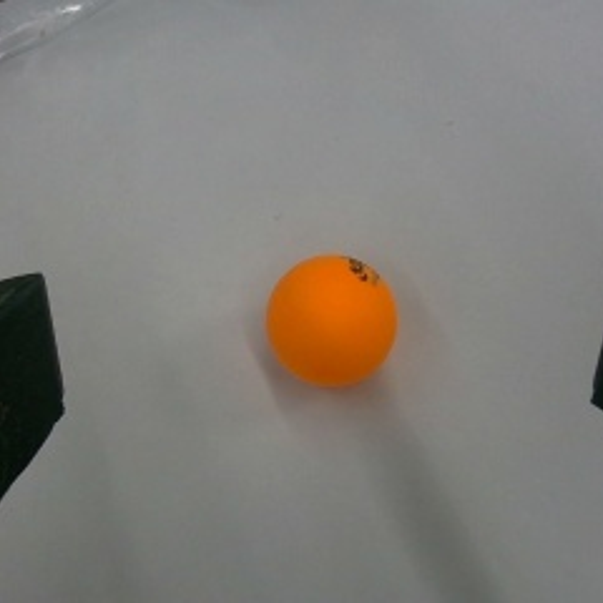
- width of the ball in scene: 3.9 centimetres
- closer to viewer the bin vs the ball: the ball
